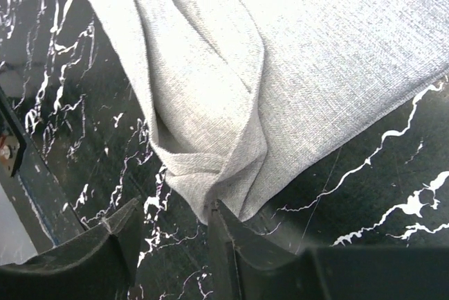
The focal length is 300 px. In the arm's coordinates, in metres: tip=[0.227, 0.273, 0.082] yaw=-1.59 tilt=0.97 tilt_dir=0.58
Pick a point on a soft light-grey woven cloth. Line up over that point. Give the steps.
Soft light-grey woven cloth: at (265, 76)
Spot straight below the gripper: (200, 197)
Error right in the picture ≈ 0.020 m
Error up in the picture ≈ 0.067 m
Picture right, in the arm's axes = (cos(yaw), sin(yaw)) = (cos(-1.59), sin(-1.59)) = (-0.019, -1.000)
Picture up, in the arm's axes = (-sin(yaw), cos(yaw)) = (1.000, -0.019)
Move = error right × picture right + error up × picture up = 0.020 × (-0.019, -1.000) + 0.067 × (1.000, -0.019) = (0.067, -0.021) m
New position = tip + move = (0.227, 0.273) + (0.067, -0.021) = (0.294, 0.252) m
Distance to move = √(0.067² + (-0.021)²) = 0.070 m
Already lined up (within 0.02 m)? 0.070 ≥ 0.02, so no
